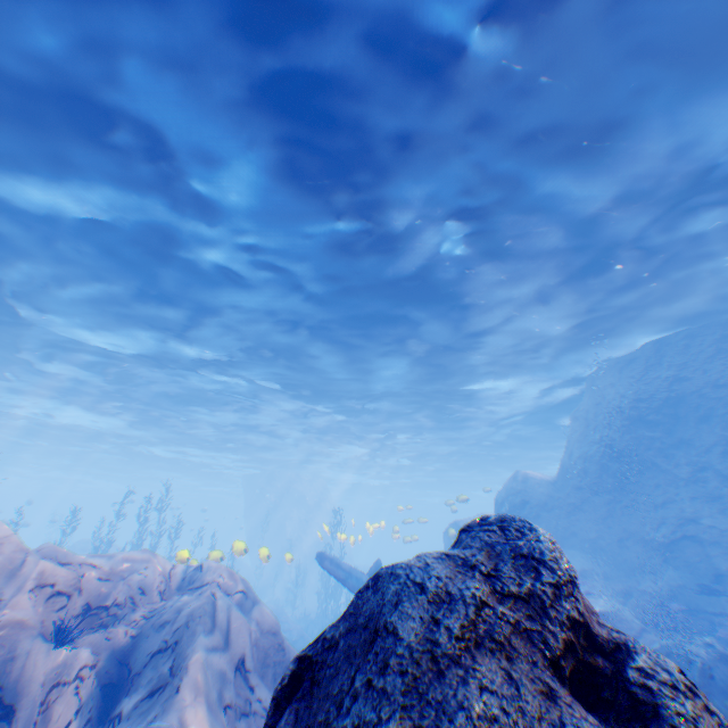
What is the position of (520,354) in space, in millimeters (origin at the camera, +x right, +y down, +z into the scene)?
(7177, -444, 16703)

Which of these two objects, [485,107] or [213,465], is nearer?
[485,107]

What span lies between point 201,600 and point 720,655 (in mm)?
12405

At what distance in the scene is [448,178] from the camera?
8.90 m

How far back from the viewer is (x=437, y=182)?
29.6ft

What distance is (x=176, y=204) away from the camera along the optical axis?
9.82 m

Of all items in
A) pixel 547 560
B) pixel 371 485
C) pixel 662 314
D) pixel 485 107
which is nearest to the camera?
pixel 547 560

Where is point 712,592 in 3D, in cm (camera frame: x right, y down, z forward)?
(1119, 732, 1169)

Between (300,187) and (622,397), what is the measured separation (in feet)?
49.9

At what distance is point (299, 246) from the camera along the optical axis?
1107 cm

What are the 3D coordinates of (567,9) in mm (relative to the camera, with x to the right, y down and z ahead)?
(3397, -5928, 6090)

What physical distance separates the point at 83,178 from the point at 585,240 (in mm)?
13602

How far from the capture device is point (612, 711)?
63.8 inches

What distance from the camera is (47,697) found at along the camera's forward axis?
5.13m

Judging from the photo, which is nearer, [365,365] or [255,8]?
[255,8]

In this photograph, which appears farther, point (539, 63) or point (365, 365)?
point (365, 365)

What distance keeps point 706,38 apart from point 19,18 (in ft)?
39.5

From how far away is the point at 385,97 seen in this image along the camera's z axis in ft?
24.1

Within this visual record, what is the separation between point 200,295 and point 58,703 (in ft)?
36.6

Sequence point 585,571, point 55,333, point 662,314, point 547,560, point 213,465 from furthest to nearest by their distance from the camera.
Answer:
point 213,465 → point 55,333 → point 585,571 → point 662,314 → point 547,560

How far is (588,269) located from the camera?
456 inches

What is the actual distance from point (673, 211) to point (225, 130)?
1135cm

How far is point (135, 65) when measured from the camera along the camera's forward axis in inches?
275
